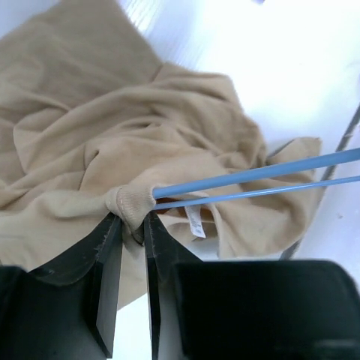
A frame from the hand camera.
Query: Measure how far the shirt at 91,135 is from the gripper's fingertips.
Result: 15.3 cm
